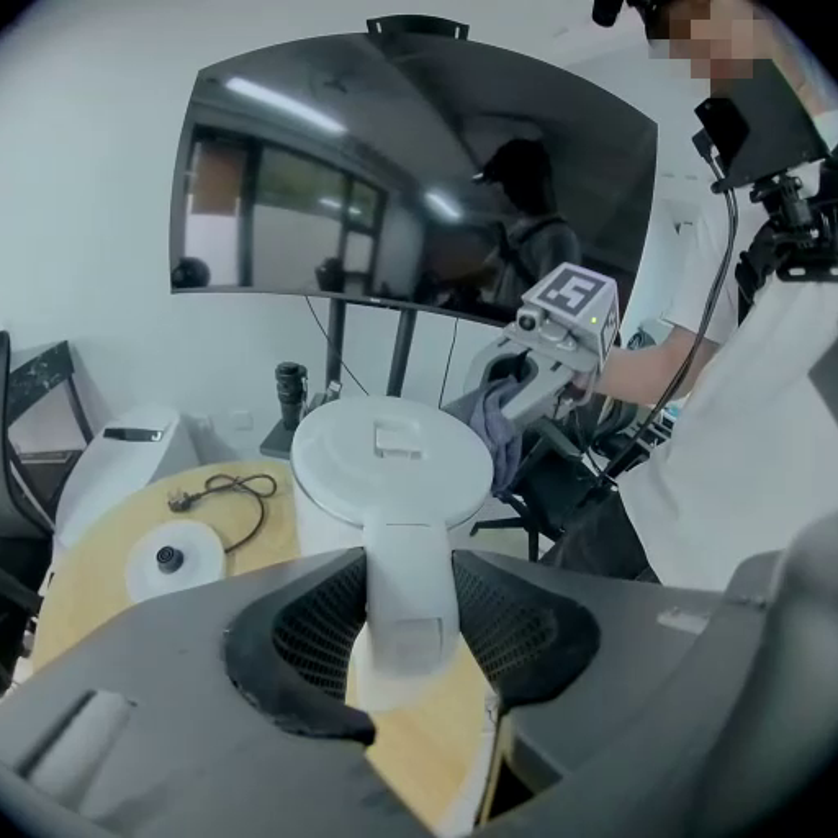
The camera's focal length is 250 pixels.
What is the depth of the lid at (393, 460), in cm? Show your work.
True span ≈ 10.8 cm
Endpoints: (291, 459), (491, 462)
Span in the image = √((491 − 291)² + (462 − 459)²) = 200 px
Distance from the camera = focal length × true span / span in the image = 250 × 10.8 / 200 = 13.5 cm
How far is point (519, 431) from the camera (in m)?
0.202
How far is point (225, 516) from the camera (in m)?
0.314
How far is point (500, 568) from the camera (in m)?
0.082
